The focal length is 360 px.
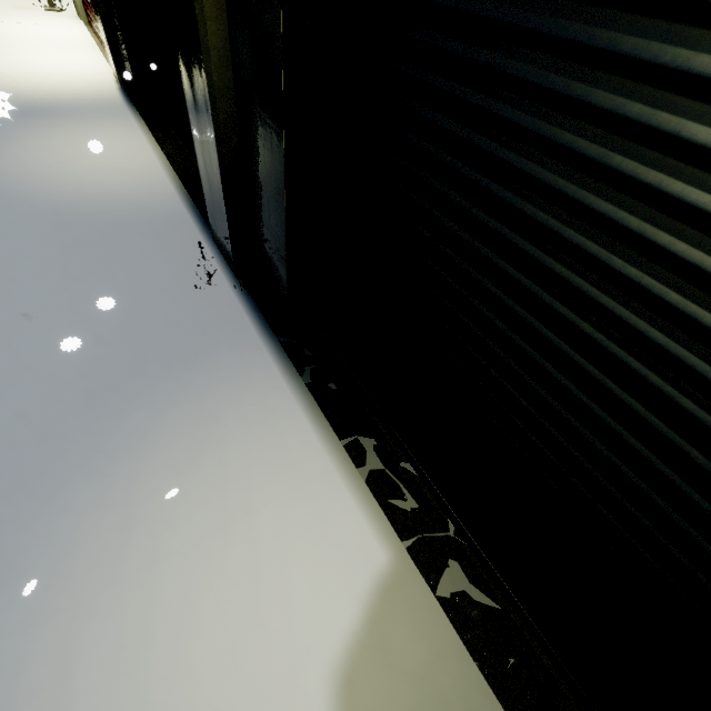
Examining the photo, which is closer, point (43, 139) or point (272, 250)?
point (272, 250)

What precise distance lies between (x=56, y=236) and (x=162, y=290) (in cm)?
179

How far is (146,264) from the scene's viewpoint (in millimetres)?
4281

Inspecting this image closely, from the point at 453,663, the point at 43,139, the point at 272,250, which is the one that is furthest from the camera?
the point at 43,139

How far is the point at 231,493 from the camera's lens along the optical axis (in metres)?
2.68

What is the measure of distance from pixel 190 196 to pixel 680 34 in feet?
20.4

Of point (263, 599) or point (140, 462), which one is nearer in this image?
point (263, 599)

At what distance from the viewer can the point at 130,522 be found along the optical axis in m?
2.48

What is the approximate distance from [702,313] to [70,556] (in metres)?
3.49

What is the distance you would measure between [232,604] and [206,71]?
393 centimetres

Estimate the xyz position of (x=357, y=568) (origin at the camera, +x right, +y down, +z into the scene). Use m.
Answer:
(0.01, 1.48, 2.47)

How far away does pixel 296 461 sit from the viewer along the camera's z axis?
2.91 metres

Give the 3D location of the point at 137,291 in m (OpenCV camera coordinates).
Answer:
(-2.43, -0.71, 3.96)

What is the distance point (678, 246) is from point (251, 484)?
2787 millimetres

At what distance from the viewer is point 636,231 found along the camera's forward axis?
1.22 m

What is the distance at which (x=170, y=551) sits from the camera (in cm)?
238

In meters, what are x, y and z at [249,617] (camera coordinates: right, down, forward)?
(-0.66, 1.63, 2.22)

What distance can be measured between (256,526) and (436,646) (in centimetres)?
140

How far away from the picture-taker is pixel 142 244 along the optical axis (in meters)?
4.55

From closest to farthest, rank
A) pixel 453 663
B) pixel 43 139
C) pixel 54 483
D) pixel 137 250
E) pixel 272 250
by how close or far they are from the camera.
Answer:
1. pixel 453 663
2. pixel 54 483
3. pixel 272 250
4. pixel 137 250
5. pixel 43 139

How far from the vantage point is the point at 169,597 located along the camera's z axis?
2.22 m

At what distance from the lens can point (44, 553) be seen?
2291 mm
